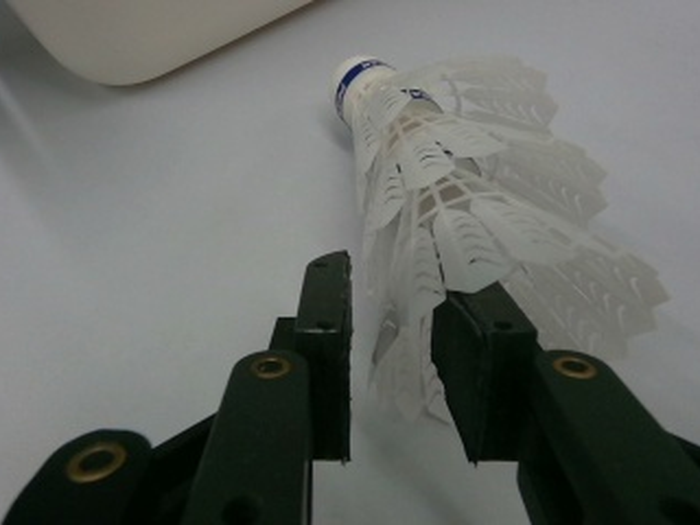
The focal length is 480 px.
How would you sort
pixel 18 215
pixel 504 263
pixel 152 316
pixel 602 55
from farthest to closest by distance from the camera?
pixel 602 55 → pixel 18 215 → pixel 152 316 → pixel 504 263

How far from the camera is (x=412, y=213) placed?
91 mm

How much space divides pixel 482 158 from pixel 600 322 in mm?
47

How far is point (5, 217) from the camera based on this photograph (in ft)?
0.565

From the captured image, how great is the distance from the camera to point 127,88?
20.9 cm

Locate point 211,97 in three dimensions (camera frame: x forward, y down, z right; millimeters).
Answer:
(203, -71, -59)

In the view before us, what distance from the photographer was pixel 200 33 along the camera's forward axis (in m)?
0.202

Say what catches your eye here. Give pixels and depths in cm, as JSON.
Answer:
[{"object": "white plastic shuttlecock", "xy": [458, 187], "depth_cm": 9.1}]

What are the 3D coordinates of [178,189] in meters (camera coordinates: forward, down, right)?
(0.175, -0.027, -0.063)

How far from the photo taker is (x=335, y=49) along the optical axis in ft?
0.710

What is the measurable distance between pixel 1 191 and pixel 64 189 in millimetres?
25

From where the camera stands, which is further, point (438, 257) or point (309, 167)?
point (309, 167)

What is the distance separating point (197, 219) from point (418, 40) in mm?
131

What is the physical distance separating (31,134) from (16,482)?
0.459 ft

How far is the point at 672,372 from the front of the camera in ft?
0.424

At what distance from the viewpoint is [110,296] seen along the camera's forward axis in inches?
5.99

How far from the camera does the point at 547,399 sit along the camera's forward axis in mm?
65

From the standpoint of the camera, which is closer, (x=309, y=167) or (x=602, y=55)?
(x=309, y=167)
